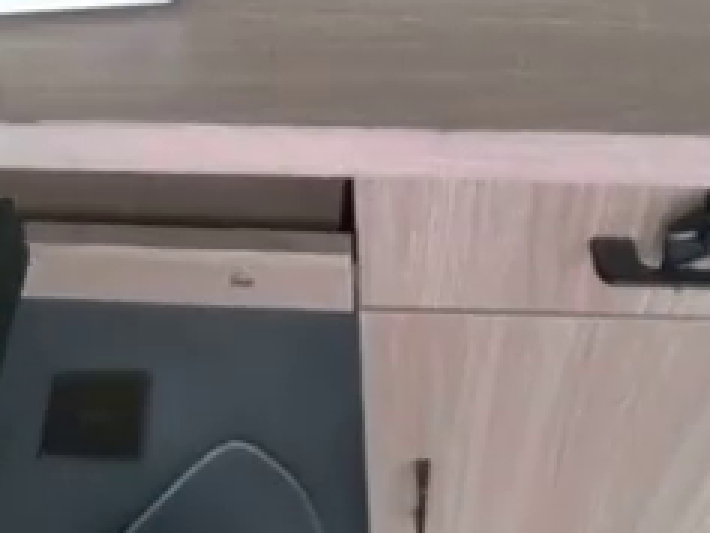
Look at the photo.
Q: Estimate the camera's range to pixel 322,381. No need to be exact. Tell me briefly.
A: Depth: 111 cm.
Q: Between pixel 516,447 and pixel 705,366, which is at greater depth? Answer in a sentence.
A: That would be pixel 516,447.
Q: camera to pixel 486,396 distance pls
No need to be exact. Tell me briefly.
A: 60 cm.
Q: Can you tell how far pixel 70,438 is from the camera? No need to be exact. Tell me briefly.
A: About 107 cm.
